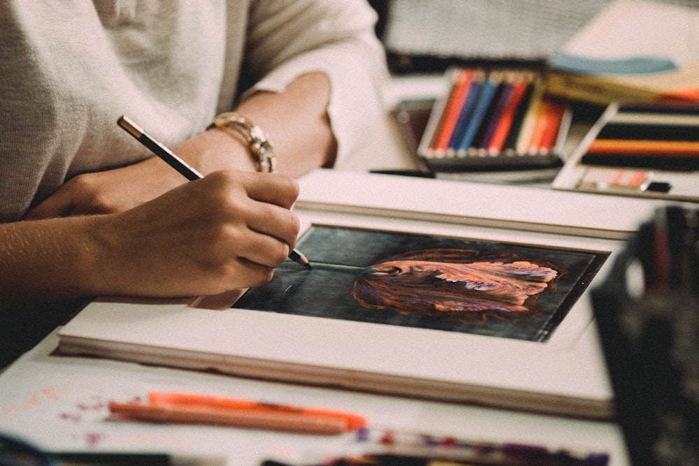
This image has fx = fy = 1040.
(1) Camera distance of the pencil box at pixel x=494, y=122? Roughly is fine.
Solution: 89 cm from the camera.
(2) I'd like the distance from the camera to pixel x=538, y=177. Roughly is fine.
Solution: Somewhere near 81 cm.
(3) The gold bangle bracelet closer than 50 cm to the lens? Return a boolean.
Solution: False
